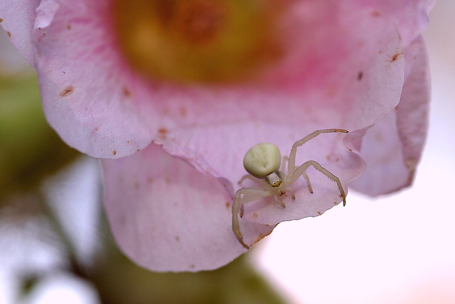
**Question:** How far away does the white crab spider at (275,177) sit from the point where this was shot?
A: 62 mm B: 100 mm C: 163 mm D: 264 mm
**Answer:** B: 100 mm

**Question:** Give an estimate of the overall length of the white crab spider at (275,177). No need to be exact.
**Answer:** 18 mm

